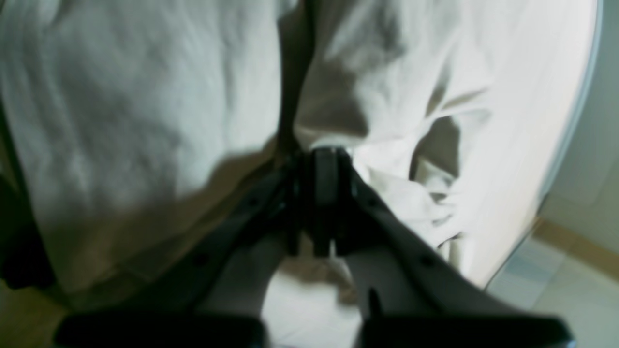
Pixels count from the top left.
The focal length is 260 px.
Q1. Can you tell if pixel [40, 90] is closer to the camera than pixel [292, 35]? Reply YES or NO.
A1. YES

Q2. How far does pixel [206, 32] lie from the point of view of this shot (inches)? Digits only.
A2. 3.6

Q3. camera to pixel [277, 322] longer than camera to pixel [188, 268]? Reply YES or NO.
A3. YES

